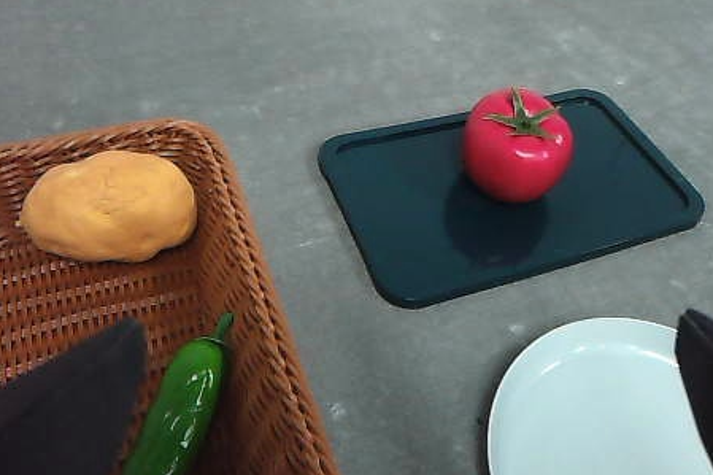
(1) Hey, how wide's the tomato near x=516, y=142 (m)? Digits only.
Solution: 0.083
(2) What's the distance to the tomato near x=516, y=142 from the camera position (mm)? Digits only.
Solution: 496
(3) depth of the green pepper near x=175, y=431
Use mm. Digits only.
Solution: 345
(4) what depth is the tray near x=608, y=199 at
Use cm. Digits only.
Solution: 54.9
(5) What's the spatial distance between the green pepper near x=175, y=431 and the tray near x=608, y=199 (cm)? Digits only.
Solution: 34.7
